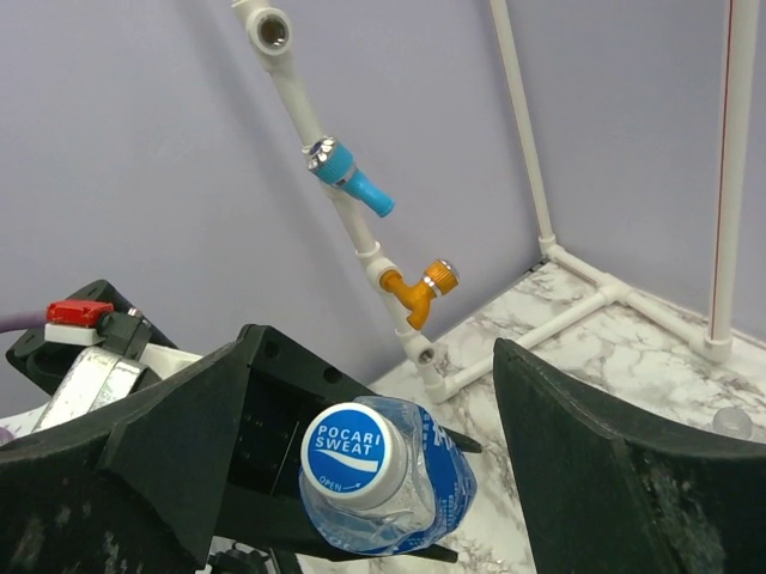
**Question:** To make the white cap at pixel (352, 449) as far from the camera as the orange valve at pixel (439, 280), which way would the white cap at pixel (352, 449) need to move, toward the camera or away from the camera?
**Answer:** Away from the camera

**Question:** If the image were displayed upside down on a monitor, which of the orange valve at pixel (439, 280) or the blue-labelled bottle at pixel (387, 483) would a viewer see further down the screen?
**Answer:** The orange valve

